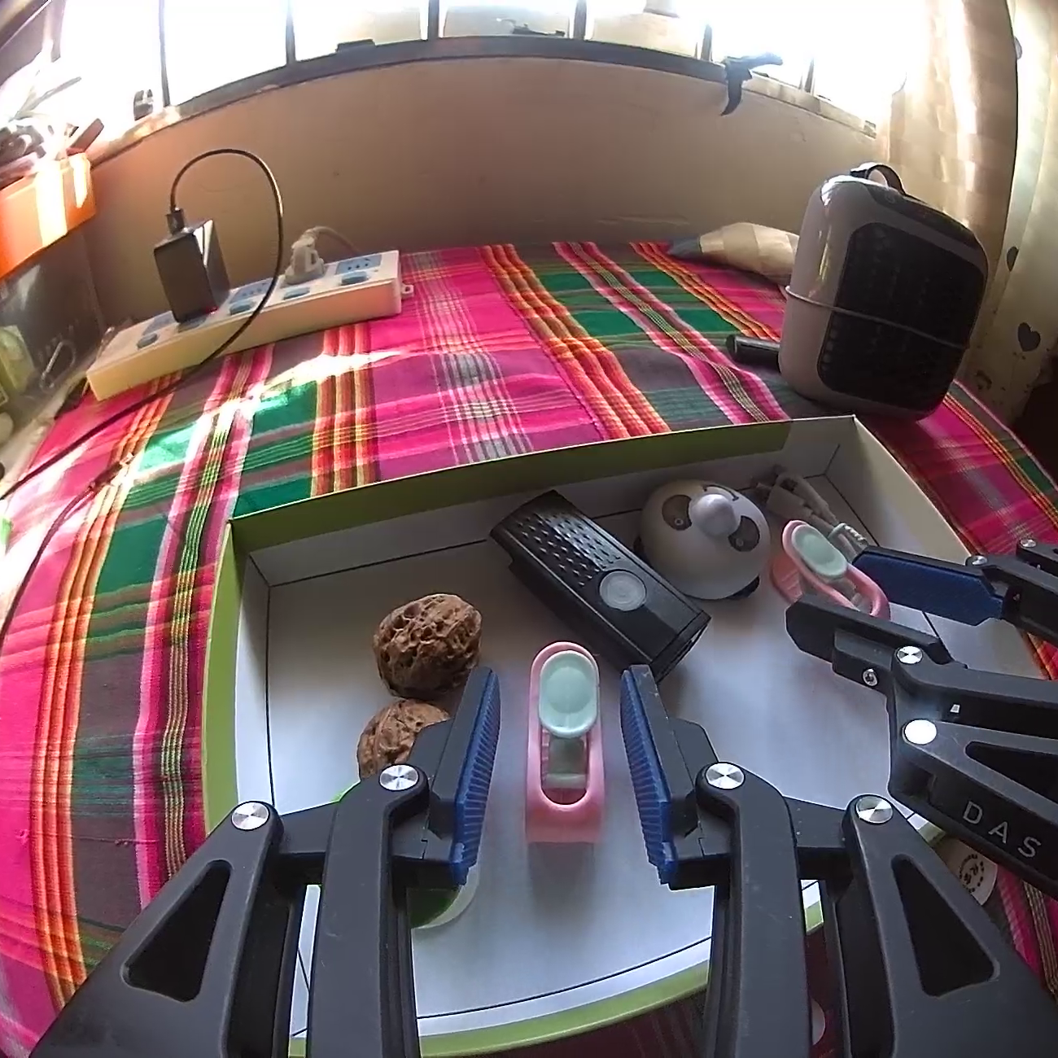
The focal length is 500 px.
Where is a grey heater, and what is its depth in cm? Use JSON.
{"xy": [884, 294], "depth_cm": 18.6}
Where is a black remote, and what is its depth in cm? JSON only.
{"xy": [599, 579], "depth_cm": 13.9}
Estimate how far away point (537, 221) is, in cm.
43.2
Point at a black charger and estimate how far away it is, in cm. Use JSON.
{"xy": [249, 318], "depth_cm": 25.3}
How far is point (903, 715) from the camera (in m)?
0.091
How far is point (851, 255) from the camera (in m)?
0.177
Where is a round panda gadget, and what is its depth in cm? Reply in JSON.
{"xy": [705, 538], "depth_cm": 15.6}
